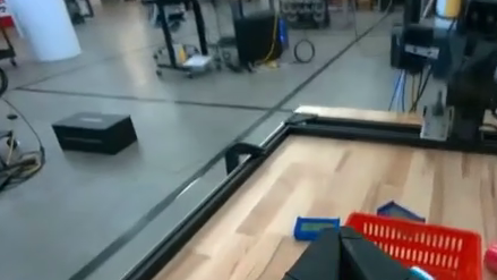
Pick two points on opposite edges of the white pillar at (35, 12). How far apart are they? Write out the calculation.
True size ≈ 65.8 cm
Edge pixels: (14, 20), (63, 2)
Apparent size = √((63 − 14)² + (20 − 2)²) = 52 px
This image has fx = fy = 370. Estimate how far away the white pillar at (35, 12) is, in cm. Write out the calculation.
Depth = focal length × true size / apparent size = 370 × 65.8 / 52 = 468.2 cm
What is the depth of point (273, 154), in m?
0.742
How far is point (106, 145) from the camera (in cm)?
278.1
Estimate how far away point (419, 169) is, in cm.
65.8
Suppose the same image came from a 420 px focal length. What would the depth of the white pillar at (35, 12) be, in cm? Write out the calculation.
Depth = focal length × true size / apparent size = 420 × 65.8 / 52 = 531.5 cm
